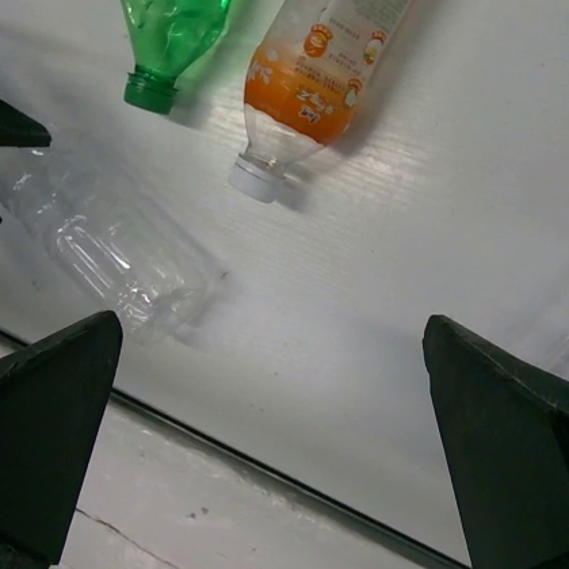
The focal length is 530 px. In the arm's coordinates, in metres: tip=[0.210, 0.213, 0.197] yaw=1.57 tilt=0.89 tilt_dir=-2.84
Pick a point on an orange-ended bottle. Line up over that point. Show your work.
Orange-ended bottle: pixel (332, 48)
Where the gripper would land: (386, 281)
Gap right in the picture ≈ -0.016 m
Gap up in the picture ≈ 0.119 m
Picture right, in the arm's axes = (cos(yaw), sin(yaw)) = (cos(1.57), sin(1.57)) = (0.001, 1.000)
Picture up, in the arm's axes = (-sin(yaw), cos(yaw)) = (-1.000, 0.001)
Move = gap right * picture right + gap up * picture up = -0.016 * (0.001, 1.000) + 0.119 * (-1.000, 0.001) = (-0.119, -0.016) m
Target = tip + move = (0.210, 0.213) + (-0.119, -0.016) = (0.091, 0.197) m
Distance to move = sqrt((-0.119)^2 + (-0.016)^2) = 0.120 m
Lined up already (within 0.02 m)? 0.120 >= 0.02, so no
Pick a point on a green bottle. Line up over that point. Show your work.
Green bottle: pixel (183, 6)
Where the gripper would land: (386, 281)
Gap right in the picture ≈ -0.112 m
Gap up in the picture ≈ 0.161 m
Picture right, in the arm's axes = (cos(yaw), sin(yaw)) = (cos(1.57), sin(1.57)) = (0.001, 1.000)
Picture up, in the arm's axes = (-sin(yaw), cos(yaw)) = (-1.000, 0.001)
Move = gap right * picture right + gap up * picture up = -0.112 * (0.001, 1.000) + 0.161 * (-1.000, 0.001) = (-0.161, -0.112) m
Target = tip + move = (0.210, 0.213) + (-0.161, -0.112) = (0.049, 0.101) m
Distance to move = sqrt((-0.161)^2 + (-0.112)^2) = 0.196 m
Lined up already (within 0.02 m)? 0.196 >= 0.02, so no
